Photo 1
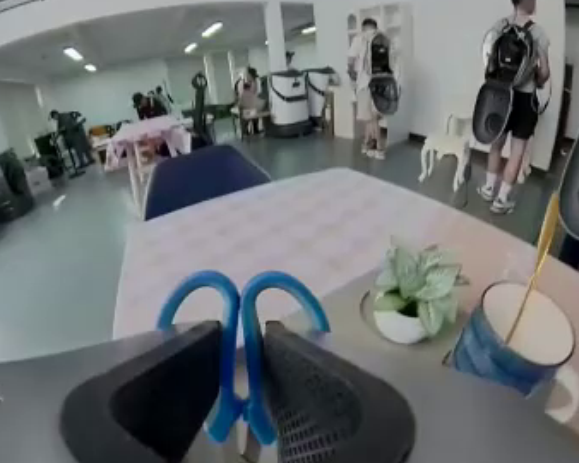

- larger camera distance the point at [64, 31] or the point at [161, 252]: The point at [64, 31].
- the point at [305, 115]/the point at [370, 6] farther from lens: The point at [305, 115].
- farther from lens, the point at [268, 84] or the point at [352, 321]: The point at [268, 84].
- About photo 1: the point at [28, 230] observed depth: 1.9 metres.
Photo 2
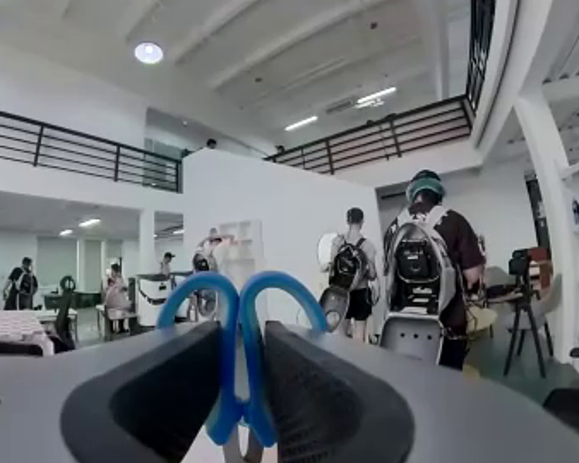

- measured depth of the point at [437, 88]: 6.0 metres.
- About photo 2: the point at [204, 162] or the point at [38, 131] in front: The point at [38, 131].
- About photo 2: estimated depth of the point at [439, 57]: 4.5 metres.
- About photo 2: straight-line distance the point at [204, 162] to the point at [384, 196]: 3.6 metres.
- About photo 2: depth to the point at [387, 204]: 5.1 metres.
